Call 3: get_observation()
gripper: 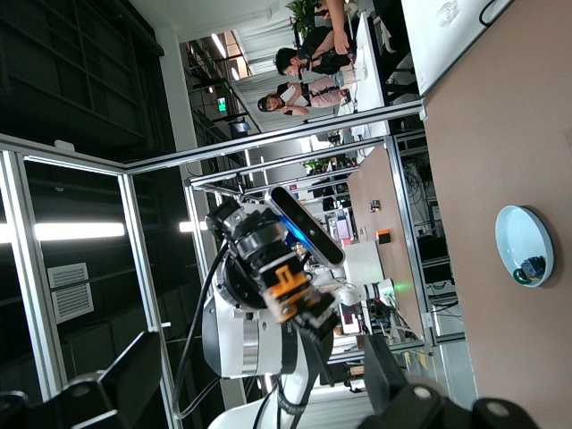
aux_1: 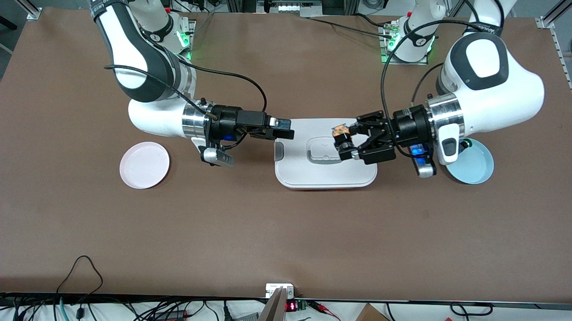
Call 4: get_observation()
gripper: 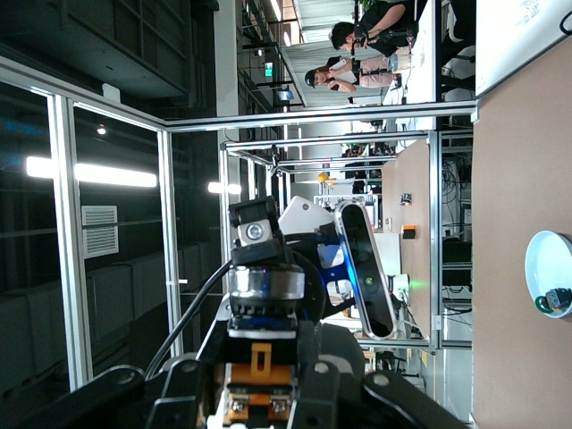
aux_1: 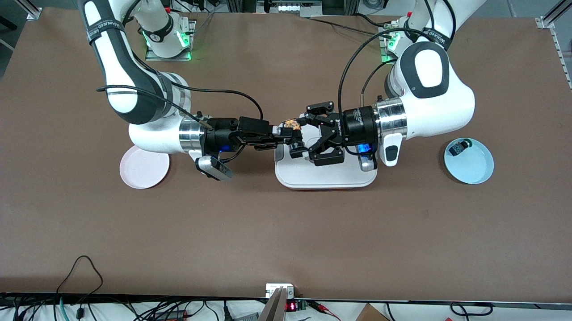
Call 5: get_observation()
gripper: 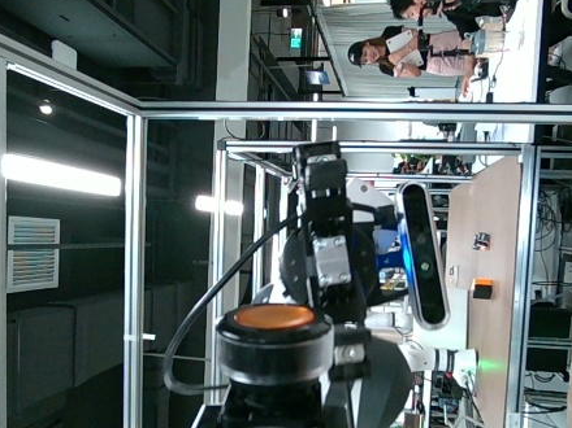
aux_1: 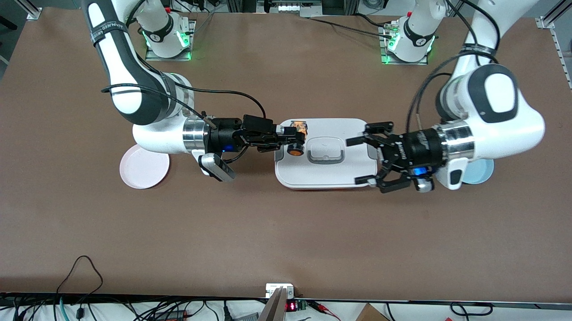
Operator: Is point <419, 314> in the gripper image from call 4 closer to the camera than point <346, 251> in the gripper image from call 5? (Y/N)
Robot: N
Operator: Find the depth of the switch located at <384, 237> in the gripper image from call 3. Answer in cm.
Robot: 234.2
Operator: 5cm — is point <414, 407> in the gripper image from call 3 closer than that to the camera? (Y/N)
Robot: N
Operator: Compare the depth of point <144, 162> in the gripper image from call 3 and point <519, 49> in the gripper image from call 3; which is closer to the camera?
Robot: point <519, 49> in the gripper image from call 3
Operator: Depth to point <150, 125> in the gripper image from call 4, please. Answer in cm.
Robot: 125.9
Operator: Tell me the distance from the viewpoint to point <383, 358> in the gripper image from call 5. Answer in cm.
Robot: 31.8
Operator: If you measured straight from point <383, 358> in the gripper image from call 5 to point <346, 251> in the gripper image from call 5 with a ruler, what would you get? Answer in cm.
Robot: 7.4
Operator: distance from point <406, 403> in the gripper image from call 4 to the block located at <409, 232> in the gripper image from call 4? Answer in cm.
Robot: 234.0
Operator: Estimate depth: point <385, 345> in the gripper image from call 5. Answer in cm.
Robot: 32.4
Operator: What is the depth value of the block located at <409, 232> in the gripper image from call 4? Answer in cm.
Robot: 230.6
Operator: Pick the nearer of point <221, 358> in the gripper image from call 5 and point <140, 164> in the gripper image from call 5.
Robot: point <221, 358> in the gripper image from call 5
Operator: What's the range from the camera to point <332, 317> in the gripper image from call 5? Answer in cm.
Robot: 31.3
